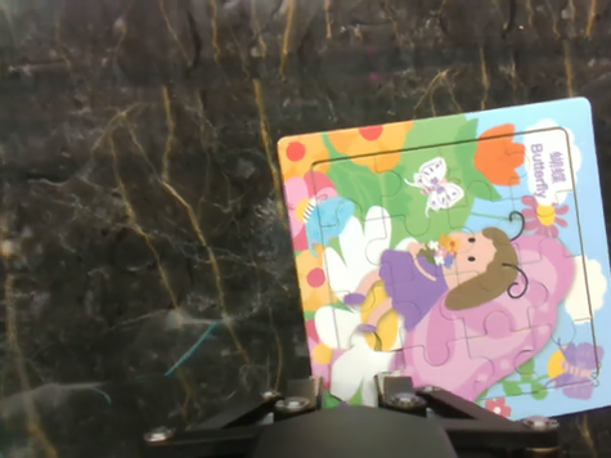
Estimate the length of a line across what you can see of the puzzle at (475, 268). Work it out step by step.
Actual size ≈ 14.8 cm
Opposite edges: (301, 292), (608, 251)
Size in pixels = √((608 − 301)² + (292 − 251)²) = 310 px
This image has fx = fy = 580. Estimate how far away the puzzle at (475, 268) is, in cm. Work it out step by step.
Distance from the camera = focal length × actual size ÷ size in pixels = 580 × 14.8 ÷ 310 = 27.7 cm
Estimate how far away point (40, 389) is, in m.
0.260
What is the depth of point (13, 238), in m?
0.256
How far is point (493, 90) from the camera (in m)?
0.273
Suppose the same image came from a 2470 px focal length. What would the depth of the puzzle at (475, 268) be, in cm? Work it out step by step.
Distance from the camera = focal length × actual size ÷ size in pixels = 2470 × 14.8 ÷ 310 = 117.9 cm
